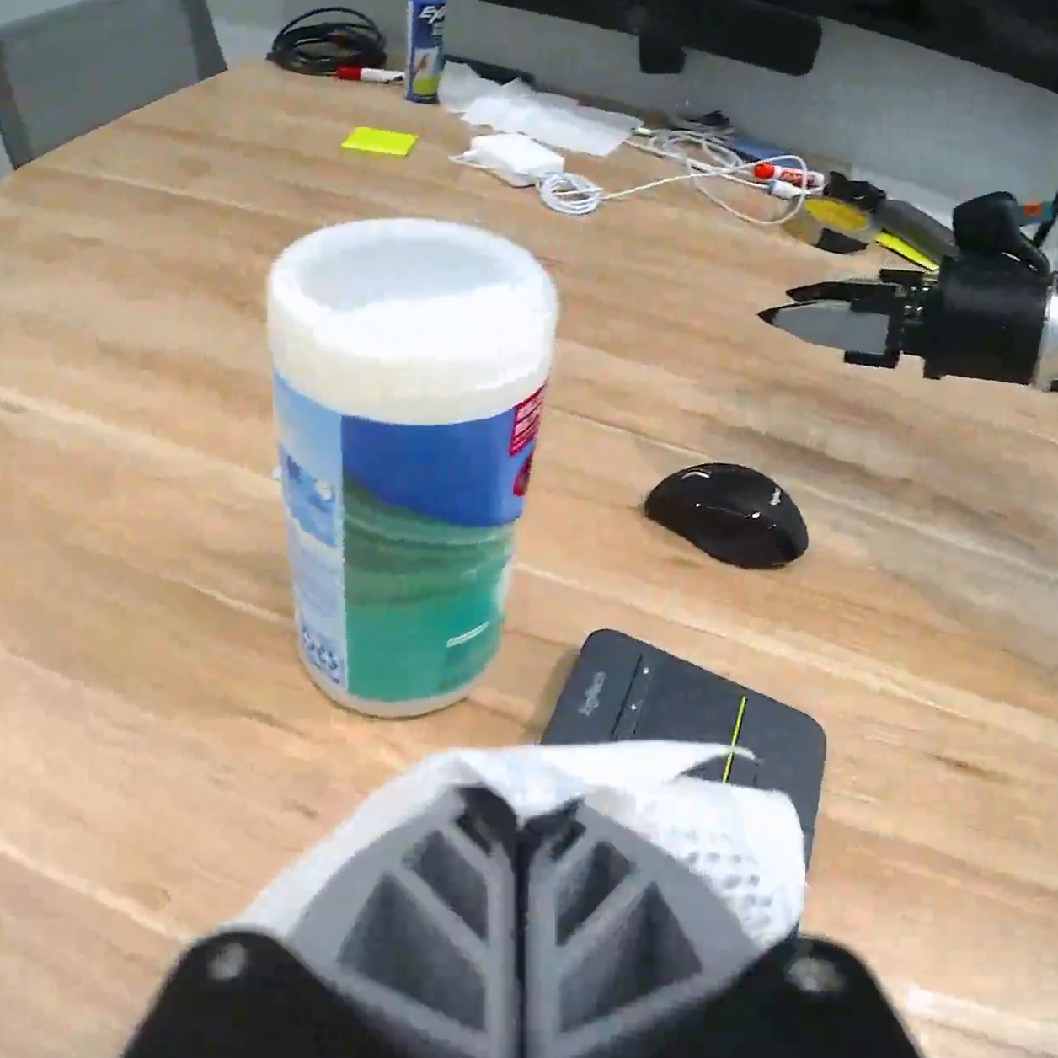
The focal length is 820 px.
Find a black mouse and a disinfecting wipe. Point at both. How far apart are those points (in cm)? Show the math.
Black mouse: pixel (734, 512), depth ≈ 50.7 cm
Disinfecting wipe: pixel (413, 333), depth ≈ 26.8 cm
Difference across the image ≈ 17.3 cm
Depth difference = 50.7 − 26.8 = 23.9 cm
Distance = √(difference across the image² + depth difference²) = √(17.3² + 23.9²) = 29.5 cm
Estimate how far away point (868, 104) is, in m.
1.102
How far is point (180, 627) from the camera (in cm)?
43.2
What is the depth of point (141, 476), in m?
0.506
